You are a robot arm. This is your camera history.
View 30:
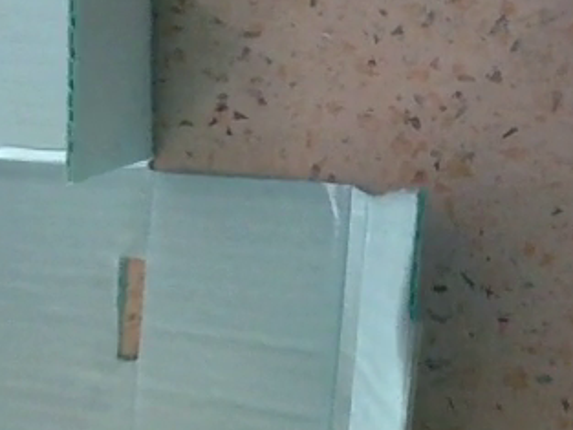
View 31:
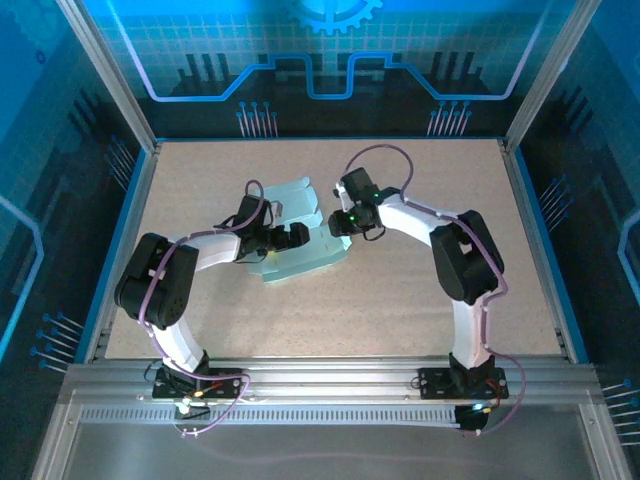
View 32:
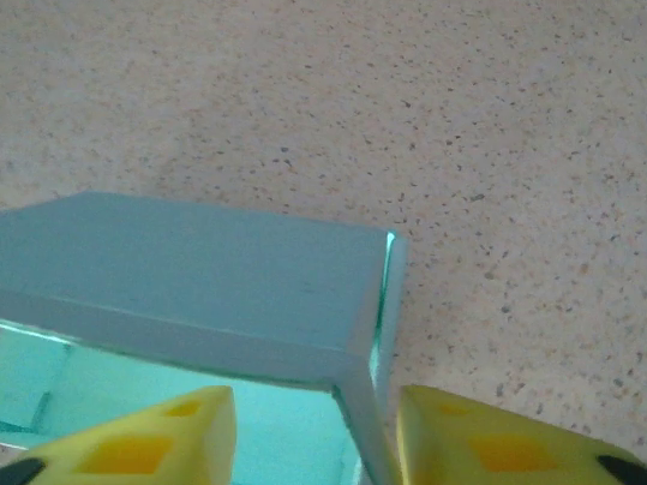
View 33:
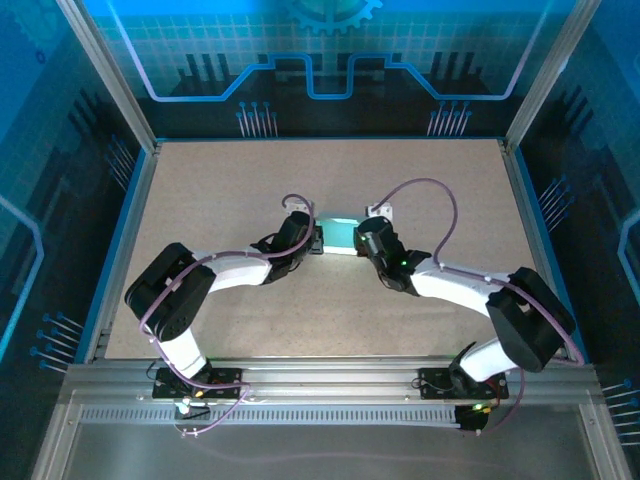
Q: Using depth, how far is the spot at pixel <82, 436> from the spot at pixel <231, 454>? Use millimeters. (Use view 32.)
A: 31
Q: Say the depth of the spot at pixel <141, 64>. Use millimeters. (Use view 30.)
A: 139
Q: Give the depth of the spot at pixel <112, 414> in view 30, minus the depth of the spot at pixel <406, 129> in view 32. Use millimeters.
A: -128
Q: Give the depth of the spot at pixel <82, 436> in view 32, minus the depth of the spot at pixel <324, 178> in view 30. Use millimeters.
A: -62
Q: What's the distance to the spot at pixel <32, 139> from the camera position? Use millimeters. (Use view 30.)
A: 150
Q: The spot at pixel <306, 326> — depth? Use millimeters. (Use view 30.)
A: 133
